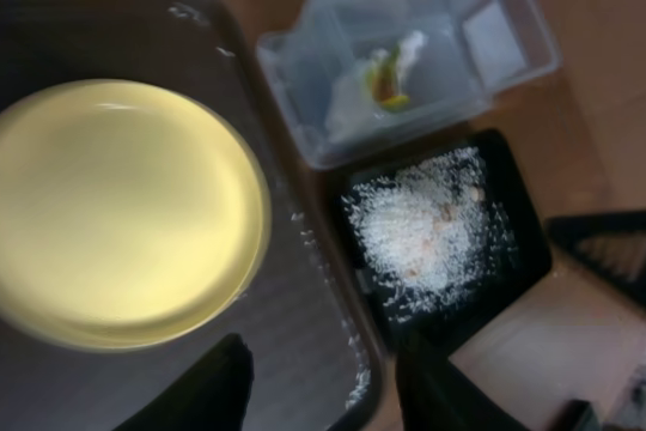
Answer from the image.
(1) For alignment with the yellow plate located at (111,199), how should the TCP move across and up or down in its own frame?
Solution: It's 14.4 centimeters to the left and 3.7 centimeters down in the gripper's frame.
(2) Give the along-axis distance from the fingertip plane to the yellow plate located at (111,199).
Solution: The yellow plate: 17.8 centimeters.
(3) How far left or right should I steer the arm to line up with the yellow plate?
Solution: Approximately 14.4 centimeters to the left.
